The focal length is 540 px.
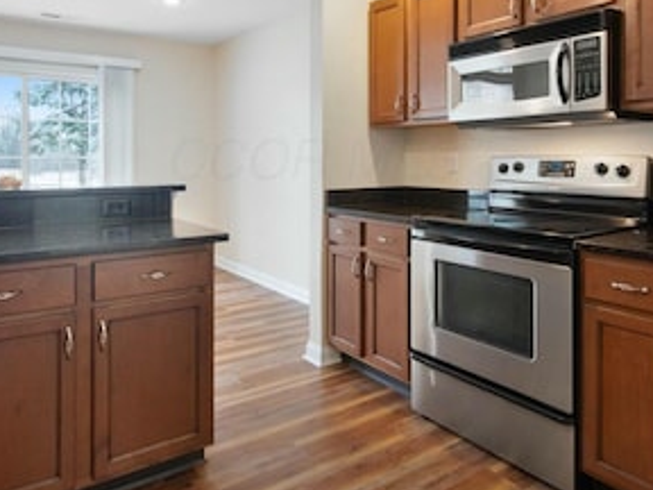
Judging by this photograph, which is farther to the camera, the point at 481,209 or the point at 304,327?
the point at 304,327

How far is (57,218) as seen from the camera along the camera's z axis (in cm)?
224

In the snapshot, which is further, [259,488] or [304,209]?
[304,209]

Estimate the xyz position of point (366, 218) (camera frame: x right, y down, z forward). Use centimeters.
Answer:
(21, -17, 291)

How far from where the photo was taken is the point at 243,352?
137 inches

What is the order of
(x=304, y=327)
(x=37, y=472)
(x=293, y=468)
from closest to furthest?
(x=37, y=472) < (x=293, y=468) < (x=304, y=327)

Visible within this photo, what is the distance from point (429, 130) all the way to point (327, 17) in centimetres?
95

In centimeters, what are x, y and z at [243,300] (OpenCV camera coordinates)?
(-71, 42, 467)

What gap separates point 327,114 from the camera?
3.07 m

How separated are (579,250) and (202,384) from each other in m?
1.48

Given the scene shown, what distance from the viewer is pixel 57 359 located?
1.83m

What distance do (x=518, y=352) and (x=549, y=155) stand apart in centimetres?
101

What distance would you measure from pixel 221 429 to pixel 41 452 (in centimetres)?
83

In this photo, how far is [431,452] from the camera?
7.93 ft

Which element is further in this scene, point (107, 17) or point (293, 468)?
point (107, 17)

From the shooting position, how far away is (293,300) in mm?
4671

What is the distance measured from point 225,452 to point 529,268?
4.68 ft

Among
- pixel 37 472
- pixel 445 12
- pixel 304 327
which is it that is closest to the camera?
pixel 37 472

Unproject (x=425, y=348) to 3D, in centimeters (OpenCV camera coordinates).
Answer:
(45, 44, 262)

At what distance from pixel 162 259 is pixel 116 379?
436 mm

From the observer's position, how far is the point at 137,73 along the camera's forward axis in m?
5.24

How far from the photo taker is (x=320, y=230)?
3.20m

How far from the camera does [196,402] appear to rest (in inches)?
85.4
